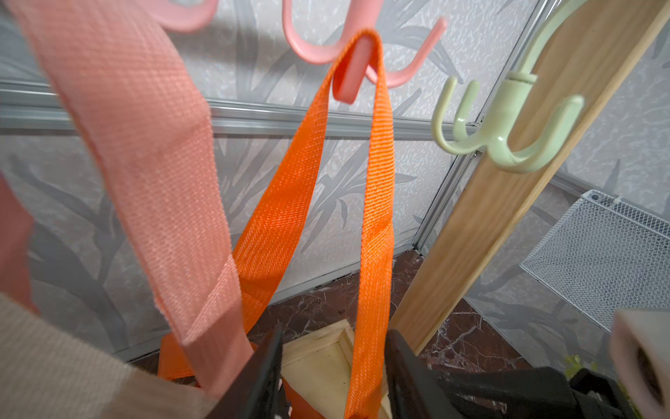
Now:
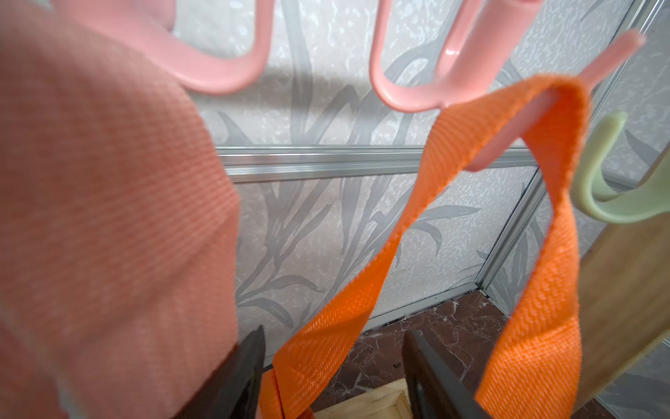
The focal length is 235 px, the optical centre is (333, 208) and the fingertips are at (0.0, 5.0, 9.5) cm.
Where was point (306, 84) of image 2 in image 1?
[250, 40]
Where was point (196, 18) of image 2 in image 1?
out of view
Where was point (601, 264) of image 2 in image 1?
[469, 198]
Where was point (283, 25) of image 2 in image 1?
out of view
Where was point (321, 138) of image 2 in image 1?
[268, 97]
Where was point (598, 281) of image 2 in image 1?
[466, 211]
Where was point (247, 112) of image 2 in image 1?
[189, 62]
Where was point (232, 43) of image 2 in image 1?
out of view
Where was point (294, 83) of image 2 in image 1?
[238, 37]
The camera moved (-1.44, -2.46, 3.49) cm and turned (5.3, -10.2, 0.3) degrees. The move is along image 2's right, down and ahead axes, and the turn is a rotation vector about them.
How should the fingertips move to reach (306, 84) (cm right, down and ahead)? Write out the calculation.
In image 1: (250, 40)
Lens distortion: small
With the camera's turn undone = (250, 40) rotated by (-5.3, 10.2, -0.3) degrees = (297, 77)
Disparity in x = 297 − 306 = -9 px, too small to triangulate
Depth ≈ 27.0 cm
Right of the camera ≈ -3.1 cm
Down from the camera ≈ -13.3 cm
From the fingertips = (right, down, depth) − fingertips = (-3.1, -13.3, 27.0) − (0.0, 5.0, 9.5) = (-3.1, -18.3, 17.5) cm
Between the fingers? no
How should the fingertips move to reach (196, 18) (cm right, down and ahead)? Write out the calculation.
In image 1: out of view, so can't triangulate
Depth ≈ 20.6 cm
Right of the camera ≈ -12.0 cm
Down from the camera ≈ -15.6 cm
From the fingertips = (right, down, depth) − fingertips = (-12.0, -15.6, 20.6) − (0.0, 5.0, 9.5) = (-12.0, -20.6, 11.1) cm
Between the fingers? no
